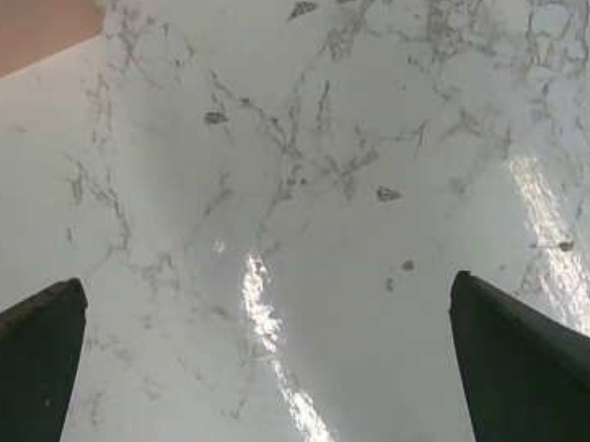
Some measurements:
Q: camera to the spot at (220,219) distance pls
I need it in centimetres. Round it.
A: Looks like 29 centimetres.
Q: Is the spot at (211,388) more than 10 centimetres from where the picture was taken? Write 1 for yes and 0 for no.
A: 1
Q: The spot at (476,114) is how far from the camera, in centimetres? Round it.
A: About 29 centimetres from the camera.
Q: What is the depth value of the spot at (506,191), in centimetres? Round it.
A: Looks like 29 centimetres.
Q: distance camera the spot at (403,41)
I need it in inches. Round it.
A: 11 inches.
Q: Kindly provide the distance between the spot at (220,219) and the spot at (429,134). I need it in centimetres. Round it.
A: I'd say 10 centimetres.
